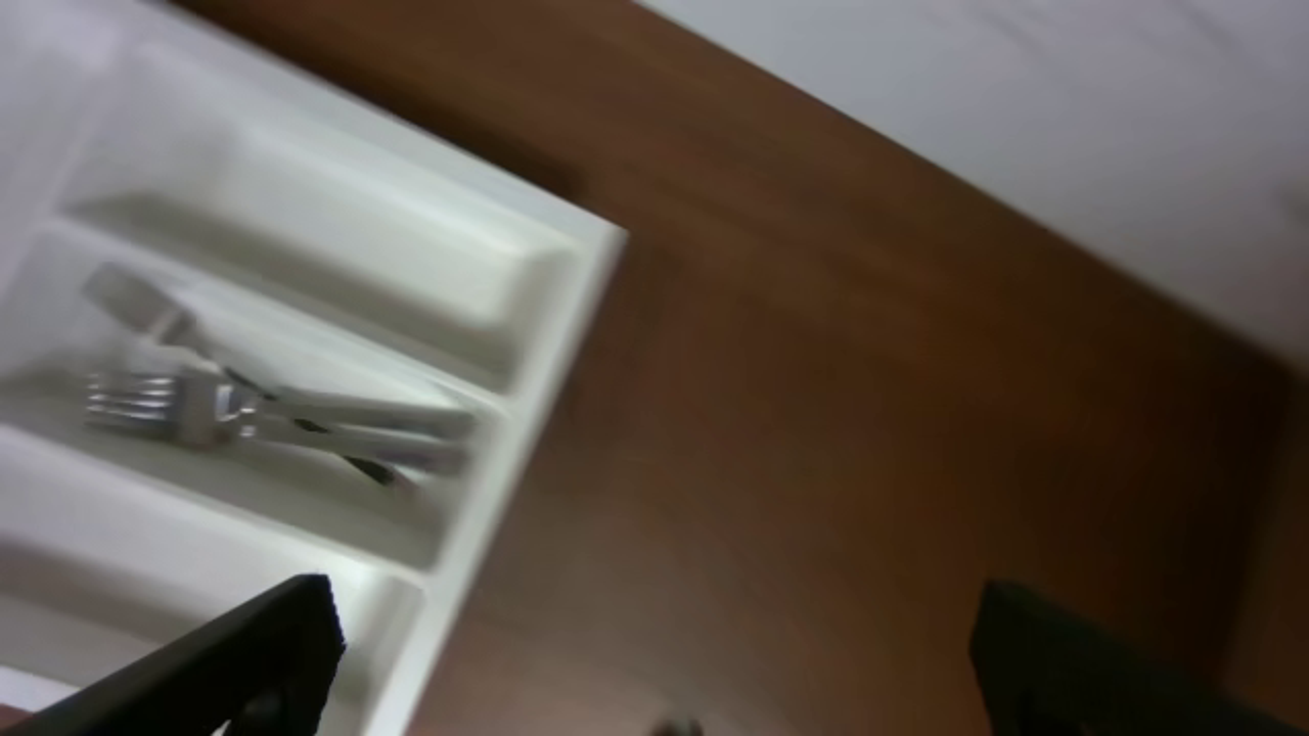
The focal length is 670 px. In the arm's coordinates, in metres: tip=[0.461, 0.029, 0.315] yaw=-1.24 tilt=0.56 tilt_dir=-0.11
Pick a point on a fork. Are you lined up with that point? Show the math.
Fork: at (193, 409)
Spot straight below the gripper: (520, 467)
Offset right in the picture ≈ -0.178 m
Offset up in the picture ≈ 0.030 m
Picture right, in the arm's axes = (cos(yaw), sin(yaw)) = (cos(-1.24), sin(-1.24)) = (0.325, -0.946)
Picture up, in the arm's axes = (-sin(yaw), cos(yaw)) = (0.946, 0.325)
Move = offset right * picture right + offset up * picture up = -0.178 * (0.325, -0.946) + 0.030 * (0.946, 0.325) = (-0.029, 0.178) m
New position = tip + move = (0.461, 0.029) + (-0.029, 0.178) = (0.432, 0.207) m
Length of the move = sqrt((-0.029)^2 + 0.178^2) = 0.180 m
Lined up (within 0.02 m)? 0.180 >= 0.02, so no
